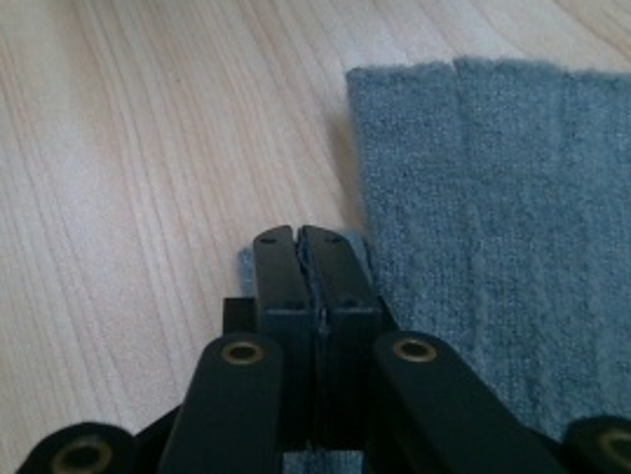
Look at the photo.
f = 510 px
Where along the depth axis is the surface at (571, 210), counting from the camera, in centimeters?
about 12.0 cm
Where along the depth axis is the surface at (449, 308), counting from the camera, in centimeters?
about 9.9 cm
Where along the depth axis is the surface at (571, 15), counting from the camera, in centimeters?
about 13.7 cm
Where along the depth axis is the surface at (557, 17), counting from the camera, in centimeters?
about 13.7 cm
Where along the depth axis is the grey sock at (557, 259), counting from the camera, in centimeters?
about 11.7 cm
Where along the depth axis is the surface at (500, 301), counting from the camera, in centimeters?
about 10.7 cm
